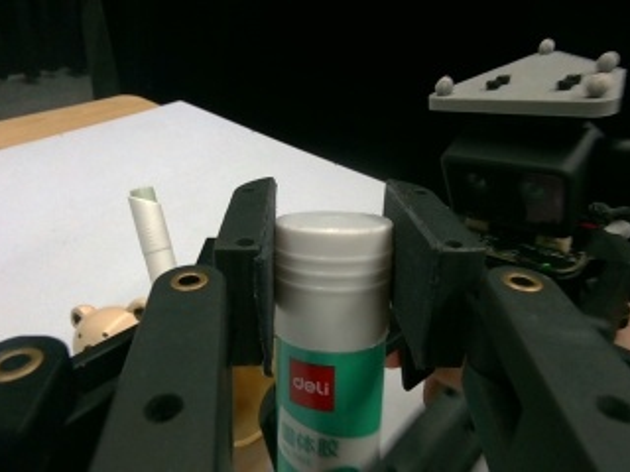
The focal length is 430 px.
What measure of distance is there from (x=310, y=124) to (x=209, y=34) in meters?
0.38

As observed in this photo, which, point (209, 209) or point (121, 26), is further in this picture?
point (121, 26)

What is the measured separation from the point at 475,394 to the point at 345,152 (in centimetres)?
85.7

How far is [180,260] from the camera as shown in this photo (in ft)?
1.09

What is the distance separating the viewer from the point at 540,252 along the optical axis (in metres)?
0.15

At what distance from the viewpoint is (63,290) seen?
28.0 cm

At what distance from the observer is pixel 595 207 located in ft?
0.52

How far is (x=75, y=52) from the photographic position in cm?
223.8

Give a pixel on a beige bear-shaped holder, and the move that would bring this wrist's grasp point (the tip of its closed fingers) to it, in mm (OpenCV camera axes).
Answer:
[103, 325], offset (-78, 29, 31)

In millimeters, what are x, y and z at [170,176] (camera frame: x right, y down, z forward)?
(-148, -61, 432)

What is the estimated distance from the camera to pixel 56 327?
254mm

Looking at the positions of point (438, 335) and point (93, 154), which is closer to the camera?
point (438, 335)

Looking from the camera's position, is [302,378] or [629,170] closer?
[302,378]

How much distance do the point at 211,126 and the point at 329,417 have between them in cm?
51.6

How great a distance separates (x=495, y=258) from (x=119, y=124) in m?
0.48

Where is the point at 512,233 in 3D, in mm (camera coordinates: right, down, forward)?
(71, -1, 156)

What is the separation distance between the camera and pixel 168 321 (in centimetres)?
6.4

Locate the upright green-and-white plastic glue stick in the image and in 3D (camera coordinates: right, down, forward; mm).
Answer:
[333, 333], at (4, 20, 90)

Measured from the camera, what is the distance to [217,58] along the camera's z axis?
3.515 feet
